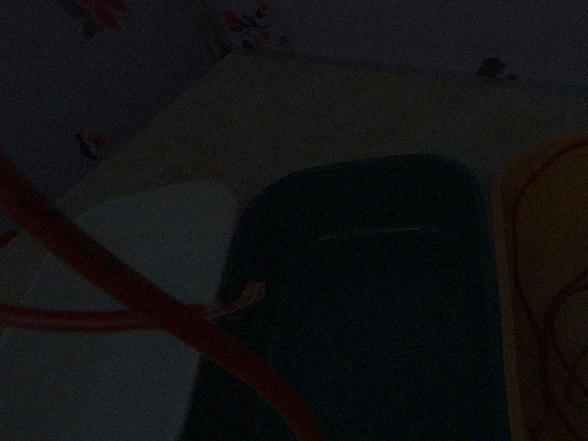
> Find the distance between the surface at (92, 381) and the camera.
39.9 cm
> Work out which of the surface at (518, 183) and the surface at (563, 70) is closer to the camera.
The surface at (518, 183)
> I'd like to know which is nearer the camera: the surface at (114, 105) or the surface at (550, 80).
The surface at (550, 80)
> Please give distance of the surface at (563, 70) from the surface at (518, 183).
21.4 cm
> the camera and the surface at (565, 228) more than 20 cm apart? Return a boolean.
True
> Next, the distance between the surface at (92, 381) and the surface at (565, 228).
35.9 cm
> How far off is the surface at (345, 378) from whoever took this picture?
33.4 cm
